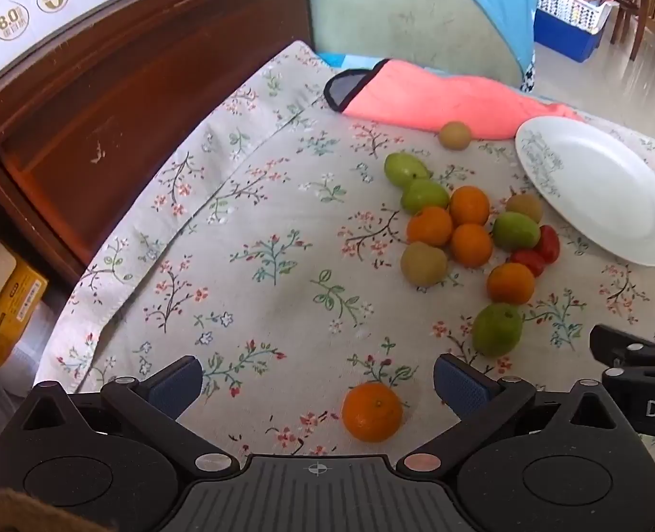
Looking at the spot at pixel x=503, y=411 and the spot at pixel x=405, y=137, the camera sits closer to the spot at pixel x=503, y=411.
In this image, the spot at pixel x=25, y=322 is behind the spot at pixel x=318, y=449 by roughly 0.129 m.
The depth of the spot at pixel x=325, y=352 is 0.208 m.
The spot at pixel x=25, y=322 lies at a distance from the spot at pixel x=318, y=449 of about 0.376 m.
From the viewpoint of this photo, the spot at pixel x=81, y=248 is 0.242 m away.
